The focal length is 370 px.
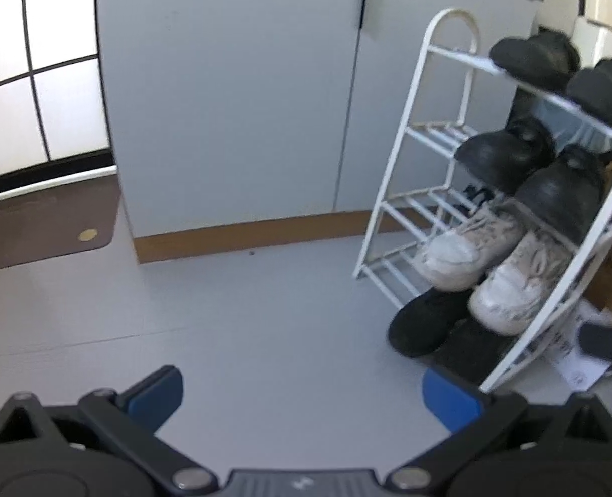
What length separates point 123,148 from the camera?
2.132 ft

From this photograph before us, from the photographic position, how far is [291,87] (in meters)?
0.685

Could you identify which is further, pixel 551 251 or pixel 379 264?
pixel 379 264

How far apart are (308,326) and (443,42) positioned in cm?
69.2

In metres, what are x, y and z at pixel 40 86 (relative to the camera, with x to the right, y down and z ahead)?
(-0.849, -0.550, 0.890)

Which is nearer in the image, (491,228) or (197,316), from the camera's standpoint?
(491,228)

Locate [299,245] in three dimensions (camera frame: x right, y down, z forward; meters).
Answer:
(-0.016, -0.008, 0.957)

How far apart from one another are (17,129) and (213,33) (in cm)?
89.5

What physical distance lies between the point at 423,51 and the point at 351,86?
0.597 ft

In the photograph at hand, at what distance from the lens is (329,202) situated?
895 millimetres

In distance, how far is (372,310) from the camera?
80.2 centimetres

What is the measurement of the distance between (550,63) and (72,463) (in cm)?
59.0

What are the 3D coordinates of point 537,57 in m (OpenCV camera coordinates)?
(0.311, -0.266, 0.383)

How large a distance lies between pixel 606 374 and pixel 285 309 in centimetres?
79.9

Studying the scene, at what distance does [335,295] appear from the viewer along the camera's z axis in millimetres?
829

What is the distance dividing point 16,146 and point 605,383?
1.921 meters

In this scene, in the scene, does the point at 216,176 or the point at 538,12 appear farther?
the point at 538,12

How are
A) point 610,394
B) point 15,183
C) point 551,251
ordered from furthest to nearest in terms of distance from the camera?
point 15,183 > point 610,394 > point 551,251

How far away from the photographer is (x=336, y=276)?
2.880 ft

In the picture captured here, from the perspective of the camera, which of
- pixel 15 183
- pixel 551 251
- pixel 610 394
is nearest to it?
pixel 551 251

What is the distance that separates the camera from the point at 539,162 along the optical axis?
18.49 inches

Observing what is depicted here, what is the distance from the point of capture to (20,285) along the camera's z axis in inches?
29.69

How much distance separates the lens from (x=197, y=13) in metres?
0.536
